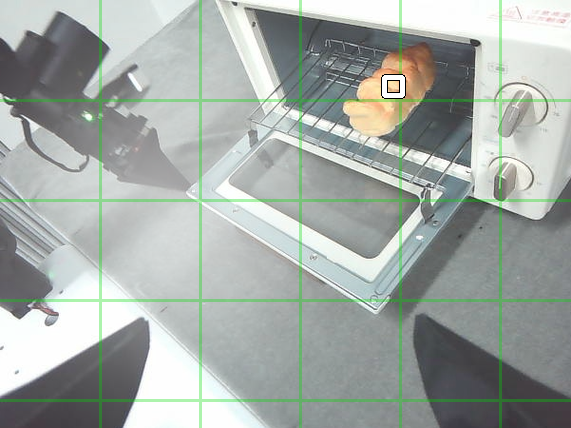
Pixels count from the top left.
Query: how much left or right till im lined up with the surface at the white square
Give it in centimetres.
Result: 10.6 centimetres to the right
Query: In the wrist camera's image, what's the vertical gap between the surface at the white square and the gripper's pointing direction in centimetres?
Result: 4.9 centimetres up
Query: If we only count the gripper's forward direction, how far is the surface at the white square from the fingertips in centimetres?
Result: about 32.7 centimetres
